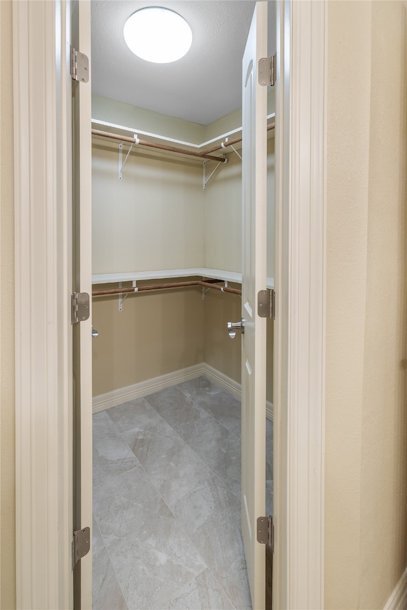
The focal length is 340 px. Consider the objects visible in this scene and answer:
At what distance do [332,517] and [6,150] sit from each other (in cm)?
127

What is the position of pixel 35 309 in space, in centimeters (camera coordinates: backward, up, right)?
(-80, -1, -40)

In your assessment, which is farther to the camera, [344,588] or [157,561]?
[157,561]

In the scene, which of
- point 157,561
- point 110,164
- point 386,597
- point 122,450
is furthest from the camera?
point 110,164

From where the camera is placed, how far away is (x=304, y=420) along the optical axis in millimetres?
941

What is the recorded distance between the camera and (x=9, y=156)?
2.46 feet

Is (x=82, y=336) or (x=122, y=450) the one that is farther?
(x=122, y=450)

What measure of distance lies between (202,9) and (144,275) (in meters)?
1.73

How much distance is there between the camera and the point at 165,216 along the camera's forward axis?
10.2 ft

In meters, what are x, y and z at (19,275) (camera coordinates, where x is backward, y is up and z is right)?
(-0.77, 0.07, -0.42)

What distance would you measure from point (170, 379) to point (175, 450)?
103 centimetres

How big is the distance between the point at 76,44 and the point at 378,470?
159 centimetres

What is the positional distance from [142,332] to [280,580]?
2.25 metres

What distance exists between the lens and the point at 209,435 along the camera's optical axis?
244 centimetres

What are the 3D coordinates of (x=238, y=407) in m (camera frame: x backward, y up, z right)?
(-2.87, -0.87, 0.29)

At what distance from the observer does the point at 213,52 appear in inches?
79.1

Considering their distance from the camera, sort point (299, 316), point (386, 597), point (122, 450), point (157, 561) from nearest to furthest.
1. point (299, 316)
2. point (386, 597)
3. point (157, 561)
4. point (122, 450)

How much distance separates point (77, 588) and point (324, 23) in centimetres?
181

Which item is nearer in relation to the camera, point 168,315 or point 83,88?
point 83,88

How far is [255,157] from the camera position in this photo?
3.51 ft

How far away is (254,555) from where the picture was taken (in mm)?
1178

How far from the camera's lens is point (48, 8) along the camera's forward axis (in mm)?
793

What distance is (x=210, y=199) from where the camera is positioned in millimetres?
3258
